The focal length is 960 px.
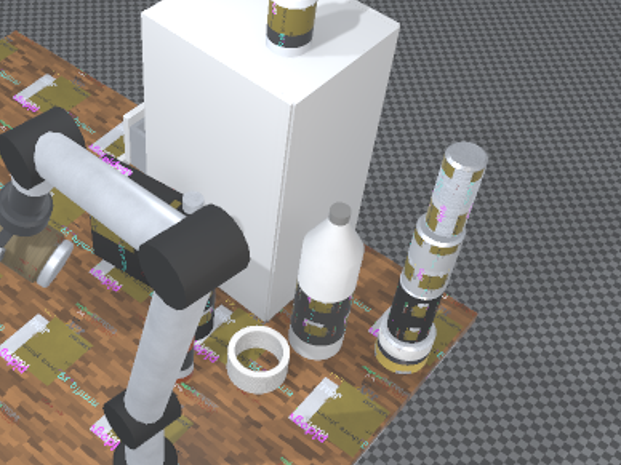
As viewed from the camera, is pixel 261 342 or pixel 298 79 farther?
pixel 261 342

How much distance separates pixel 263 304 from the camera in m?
1.55

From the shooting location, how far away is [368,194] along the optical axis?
110.61 inches

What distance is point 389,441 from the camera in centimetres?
229.1

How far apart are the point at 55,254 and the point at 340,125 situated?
43.8 centimetres

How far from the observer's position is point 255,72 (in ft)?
4.13

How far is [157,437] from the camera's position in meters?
1.27

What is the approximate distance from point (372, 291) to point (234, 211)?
32.2 centimetres

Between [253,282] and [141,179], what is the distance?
0.24m

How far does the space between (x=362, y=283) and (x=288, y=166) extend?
403 mm

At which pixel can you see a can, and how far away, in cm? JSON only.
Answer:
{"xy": [456, 189], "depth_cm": 124.7}

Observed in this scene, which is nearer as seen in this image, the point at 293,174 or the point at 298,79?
the point at 298,79

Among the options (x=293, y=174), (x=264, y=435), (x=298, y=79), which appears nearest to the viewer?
(x=298, y=79)

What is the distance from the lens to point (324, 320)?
1462 mm

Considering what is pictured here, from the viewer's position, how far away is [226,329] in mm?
1563

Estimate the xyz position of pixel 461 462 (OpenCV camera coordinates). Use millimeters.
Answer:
(348, 536, 2279)

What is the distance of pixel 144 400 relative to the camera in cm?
114.8

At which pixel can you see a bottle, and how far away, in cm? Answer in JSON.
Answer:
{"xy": [292, 8], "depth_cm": 122.7}

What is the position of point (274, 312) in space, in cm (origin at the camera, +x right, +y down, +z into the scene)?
(-5.9, 13.2, 158.5)
